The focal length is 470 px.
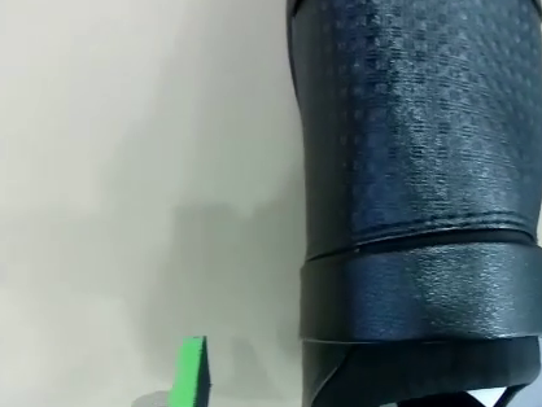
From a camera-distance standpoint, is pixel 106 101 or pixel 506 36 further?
pixel 106 101

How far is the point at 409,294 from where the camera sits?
10.5 centimetres

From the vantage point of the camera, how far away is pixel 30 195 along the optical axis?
7.06 inches

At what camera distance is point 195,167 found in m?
0.178

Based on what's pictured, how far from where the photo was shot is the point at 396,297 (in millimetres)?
107

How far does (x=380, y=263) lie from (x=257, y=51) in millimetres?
89

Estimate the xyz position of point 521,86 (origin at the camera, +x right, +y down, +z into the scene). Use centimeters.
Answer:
(6.9, -3.3, 11.5)

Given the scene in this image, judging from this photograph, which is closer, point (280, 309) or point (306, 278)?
point (306, 278)

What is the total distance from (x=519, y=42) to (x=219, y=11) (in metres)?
0.097

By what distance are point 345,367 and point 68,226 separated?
0.133 meters

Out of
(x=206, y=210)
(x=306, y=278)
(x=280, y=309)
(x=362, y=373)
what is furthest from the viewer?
(x=280, y=309)

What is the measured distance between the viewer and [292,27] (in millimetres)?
146

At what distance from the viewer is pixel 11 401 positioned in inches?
9.36

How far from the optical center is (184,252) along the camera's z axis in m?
0.195

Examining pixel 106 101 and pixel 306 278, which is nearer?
pixel 306 278

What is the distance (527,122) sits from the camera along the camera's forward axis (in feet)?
0.377

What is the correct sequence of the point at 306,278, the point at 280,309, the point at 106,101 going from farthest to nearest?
the point at 280,309
the point at 106,101
the point at 306,278

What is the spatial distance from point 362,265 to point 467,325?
0.098 feet

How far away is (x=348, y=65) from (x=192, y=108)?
68 mm

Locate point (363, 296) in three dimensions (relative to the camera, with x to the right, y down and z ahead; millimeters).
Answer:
(23, 22, 112)

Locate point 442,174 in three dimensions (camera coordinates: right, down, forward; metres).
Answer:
(0.041, -0.007, 0.109)

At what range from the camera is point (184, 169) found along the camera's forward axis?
17.8 centimetres

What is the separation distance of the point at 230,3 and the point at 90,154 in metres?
0.078
